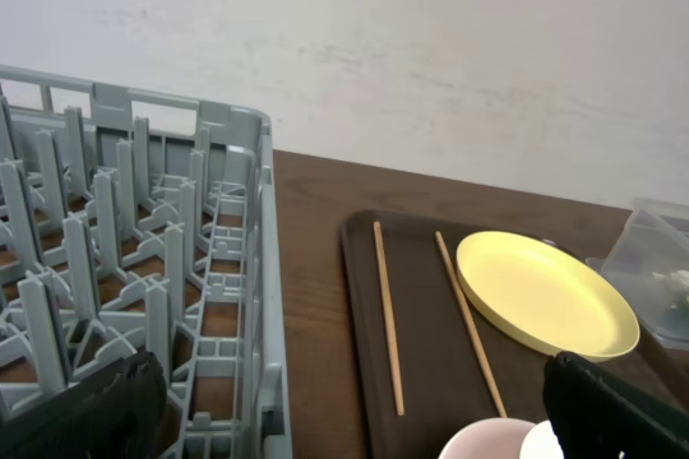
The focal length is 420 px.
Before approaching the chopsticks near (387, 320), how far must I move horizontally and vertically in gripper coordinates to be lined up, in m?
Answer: Right: 0.030 m and down: 0.149 m.
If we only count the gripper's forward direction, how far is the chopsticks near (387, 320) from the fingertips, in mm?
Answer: 208 mm.
